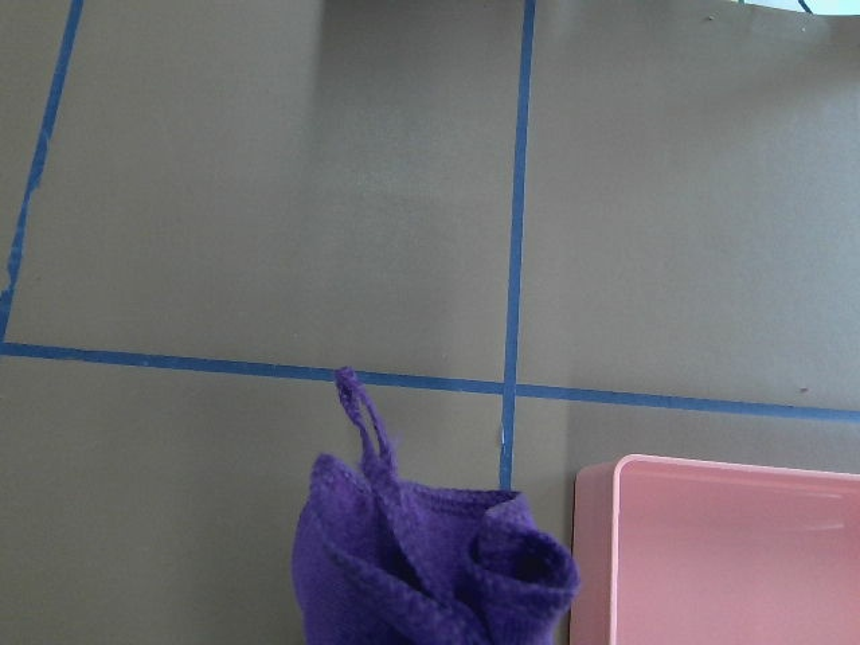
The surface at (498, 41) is 0 millimeters above the tabletop.
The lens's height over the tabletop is 502 millimeters.
